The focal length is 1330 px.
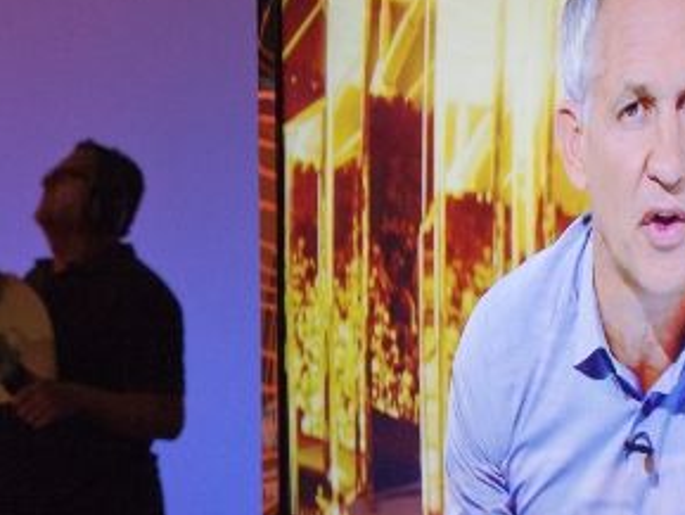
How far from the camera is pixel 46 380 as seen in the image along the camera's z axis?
2527mm

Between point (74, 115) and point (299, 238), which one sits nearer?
point (299, 238)

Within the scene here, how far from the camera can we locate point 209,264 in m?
4.02

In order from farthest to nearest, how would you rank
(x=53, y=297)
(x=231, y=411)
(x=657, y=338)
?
(x=231, y=411), (x=53, y=297), (x=657, y=338)

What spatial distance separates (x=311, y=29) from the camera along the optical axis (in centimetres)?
188

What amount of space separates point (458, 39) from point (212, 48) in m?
2.49

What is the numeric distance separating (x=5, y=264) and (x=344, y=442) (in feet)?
9.09

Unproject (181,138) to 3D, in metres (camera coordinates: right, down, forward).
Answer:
(-0.50, -0.37, 4.09)

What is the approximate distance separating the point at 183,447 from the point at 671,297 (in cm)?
274

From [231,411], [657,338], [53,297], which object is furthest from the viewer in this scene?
[231,411]

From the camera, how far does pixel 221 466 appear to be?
3956 mm

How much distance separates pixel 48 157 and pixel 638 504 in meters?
3.20

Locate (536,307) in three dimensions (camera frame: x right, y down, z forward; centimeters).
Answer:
(22, 6, 158)

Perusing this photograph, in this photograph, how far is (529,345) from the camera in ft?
5.22

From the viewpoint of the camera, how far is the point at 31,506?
8.88 ft

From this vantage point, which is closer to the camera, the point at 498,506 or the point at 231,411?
the point at 498,506

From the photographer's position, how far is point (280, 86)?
76.0 inches

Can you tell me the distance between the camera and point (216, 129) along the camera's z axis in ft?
13.3

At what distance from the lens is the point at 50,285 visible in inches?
114

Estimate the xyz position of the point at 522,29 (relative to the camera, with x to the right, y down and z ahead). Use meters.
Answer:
(0.20, -0.26, 1.59)

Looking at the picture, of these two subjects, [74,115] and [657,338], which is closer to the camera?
[657,338]

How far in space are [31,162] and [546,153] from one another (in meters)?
3.07

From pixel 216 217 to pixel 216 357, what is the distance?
1.39 ft
